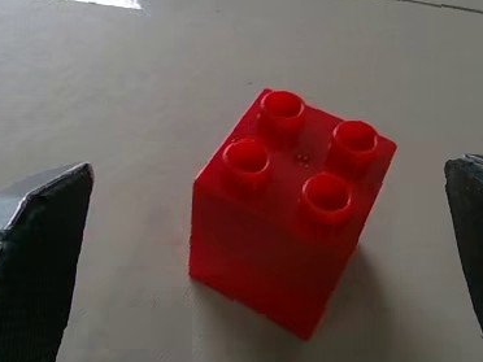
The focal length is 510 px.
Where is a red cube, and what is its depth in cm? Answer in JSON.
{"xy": [292, 191], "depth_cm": 10.4}
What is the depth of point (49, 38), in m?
0.17
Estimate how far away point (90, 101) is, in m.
0.16
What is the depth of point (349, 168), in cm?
10.6
